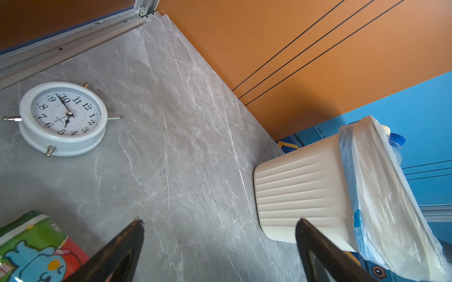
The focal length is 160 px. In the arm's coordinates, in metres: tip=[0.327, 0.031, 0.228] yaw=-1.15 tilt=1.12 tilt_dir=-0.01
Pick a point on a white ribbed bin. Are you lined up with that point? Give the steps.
White ribbed bin: at (300, 184)
Where the gripper would land if it went straight down: (123, 229)
Offset right in the picture ~ 0.302 m
Offset up in the picture ~ 0.081 m
Picture right, in the arm's axes = (cos(yaw), sin(yaw)) = (cos(-1.15), sin(-1.15)) = (0.408, -0.913)
Picture up, in the arm's axes = (-sin(yaw), cos(yaw)) = (0.913, 0.408)
Move = offset right * picture right + offset up * picture up = 0.302 * (0.408, -0.913) + 0.081 * (0.913, 0.408) = (0.197, -0.243) m
Goal = tip + move = (0.327, 0.031) + (0.197, -0.243) = (0.524, -0.212) m
Distance to move = sqrt(0.197**2 + (-0.243)**2) = 0.313 m
Lined up (within 0.02 m)? 0.313 >= 0.02, so no
